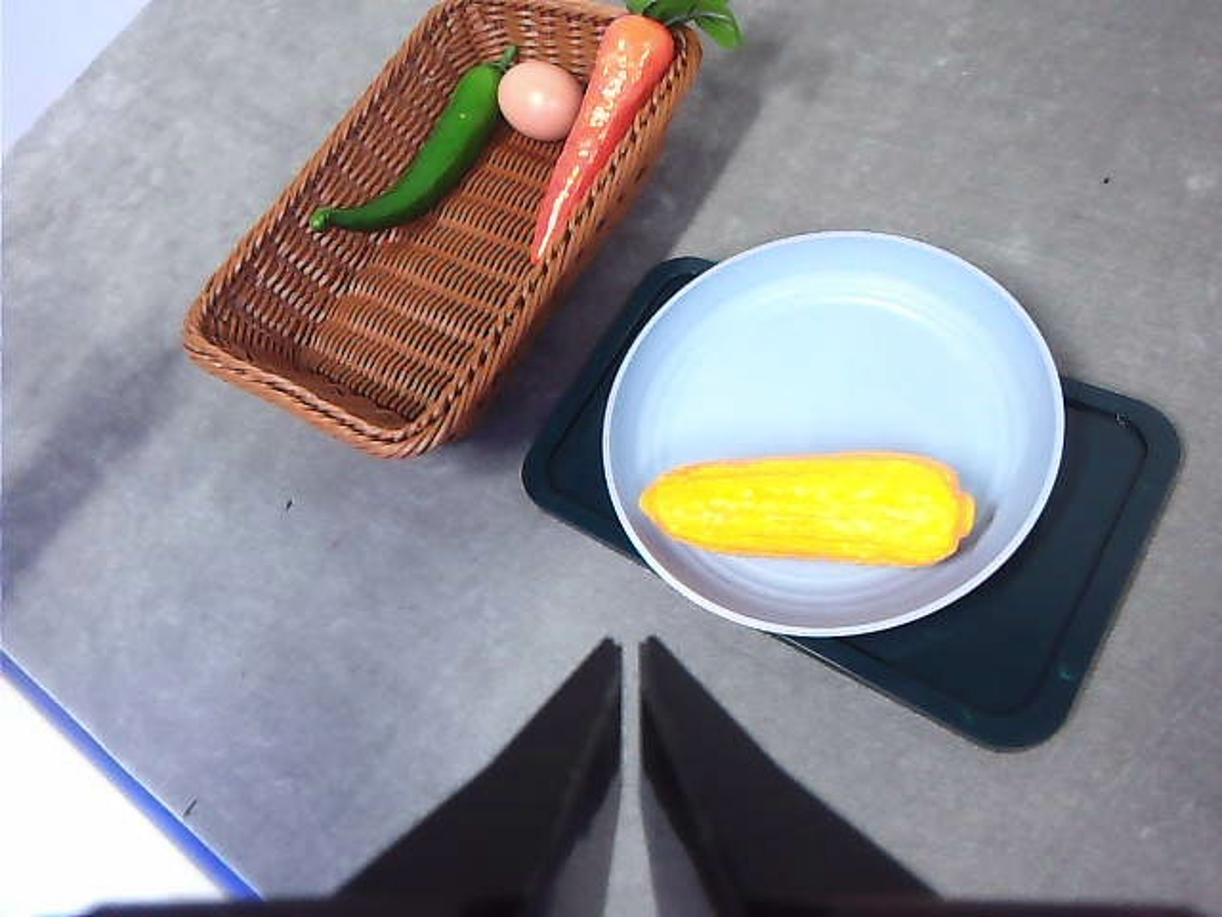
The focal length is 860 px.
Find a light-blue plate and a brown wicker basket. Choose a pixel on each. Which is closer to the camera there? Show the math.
Light-blue plate: at (825, 342), depth ≈ 42.6 cm
Brown wicker basket: at (384, 335), depth ≈ 50.4 cm
Comparison: 42.6 < 50.4
Closer to the camera: light-blue plate
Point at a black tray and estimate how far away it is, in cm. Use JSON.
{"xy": [995, 667], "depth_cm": 34.4}
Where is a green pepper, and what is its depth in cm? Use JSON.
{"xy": [461, 134], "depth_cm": 52.6}
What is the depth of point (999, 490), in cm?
36.6
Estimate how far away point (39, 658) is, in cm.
48.0
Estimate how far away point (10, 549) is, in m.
0.523
